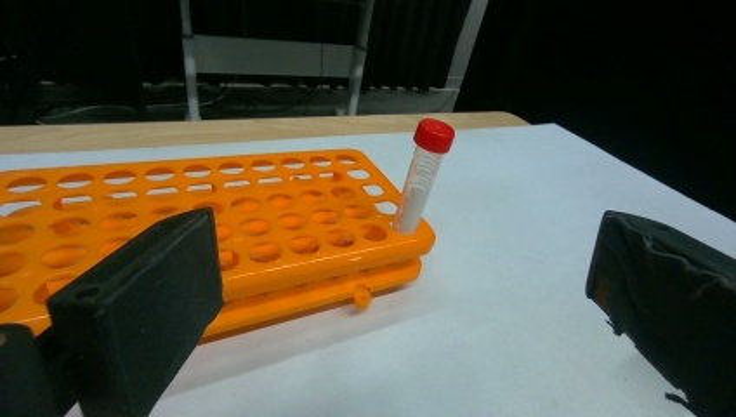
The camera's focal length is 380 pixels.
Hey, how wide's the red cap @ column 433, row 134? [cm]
2 cm
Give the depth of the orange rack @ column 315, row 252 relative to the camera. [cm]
22 cm
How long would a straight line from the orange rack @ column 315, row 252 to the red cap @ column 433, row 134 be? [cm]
9 cm
